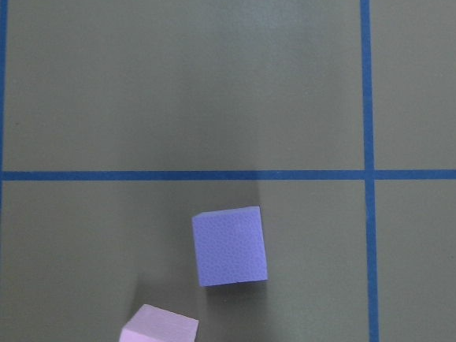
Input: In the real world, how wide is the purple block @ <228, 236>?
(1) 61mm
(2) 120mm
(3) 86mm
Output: (1) 61mm
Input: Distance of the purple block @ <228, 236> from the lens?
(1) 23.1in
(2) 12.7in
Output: (2) 12.7in
